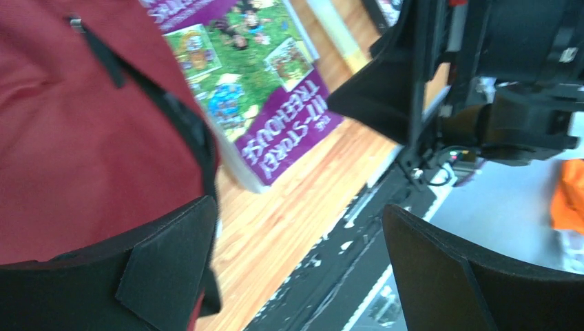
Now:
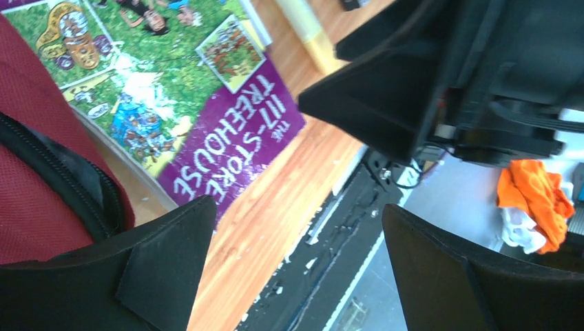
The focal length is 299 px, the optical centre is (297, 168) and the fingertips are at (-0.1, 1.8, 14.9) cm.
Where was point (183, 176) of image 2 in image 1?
[250, 146]
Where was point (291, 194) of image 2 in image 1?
[331, 180]
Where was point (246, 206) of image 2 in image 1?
[293, 183]
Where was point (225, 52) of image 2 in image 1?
[285, 62]
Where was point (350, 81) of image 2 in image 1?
[358, 83]
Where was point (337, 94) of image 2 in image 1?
[352, 94]
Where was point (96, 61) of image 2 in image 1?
[204, 65]
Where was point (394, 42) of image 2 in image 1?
[382, 53]
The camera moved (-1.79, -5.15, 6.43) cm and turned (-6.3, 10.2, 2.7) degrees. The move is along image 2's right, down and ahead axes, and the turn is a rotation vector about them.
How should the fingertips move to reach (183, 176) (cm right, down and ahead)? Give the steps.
Match in image 1: (250, 146)
Lens distortion: small
Corrected for the turn = (250, 146) rotated by (6.3, -10.2, -2.7) degrees = (190, 114)
Disparity in y = 114 - 176 = -62 px
Pixels from centre = 114 - 168 = -54 px
Depth = (focal length * move down - pixels from centre * move ahead) / disparity = (299 * (-5.15) - (-54) * 6.43) / (-62) = (-1539.85 - (-347.22)) / (-62) = -1192.63 / (-62) = 19.2 cm
Right of the camera = (x - centre x) * depth / focal length = (183 - 297) * 19.2 / 299 = -7.3 cm
Down from the camera = (y - centre y) * depth / focal length = (176 - 168) * 19.2 / 299 = 0.5 cm
Offset = (right, down, depth) - fingertips = (-7.3, 0.5, 19.2) - (-0.1, 1.8, 14.9) = (-7.2, -1.3, 4.3) cm
Would closing now pinch that exact spot? no
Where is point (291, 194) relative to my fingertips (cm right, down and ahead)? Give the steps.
Match in image 1: (331, 180)
Lens distortion: small
Corrected for the turn = (331, 180) rotated by (6.3, -10.2, -2.7) degrees = (277, 147)
Disparity in y = 147 - 194 = -47 px
Pixels from centre = 147 - 168 = -21 px
Depth = (focal length * move down - pixels from centre * move ahead) / disparity = (299 * (-5.15) - (-21) * 6.43) / (-47) = (-1539.85 - (-135.03)) / (-47) = -1404.82 / (-47) = 29.9 cm
Right of the camera = (x - centre x) * depth / focal length = (291 - 297) * 29.9 / 299 = -0.6 cm
Down from the camera = (y - centre y) * depth / focal length = (194 - 168) * 29.9 / 299 = 2.6 cm
Offset = (right, down, depth) - fingertips = (-0.6, 2.6, 29.9) - (-0.1, 1.8, 14.9) = (-0.5, 0.8, 15.0) cm
Would closing now pinch that exact spot? no
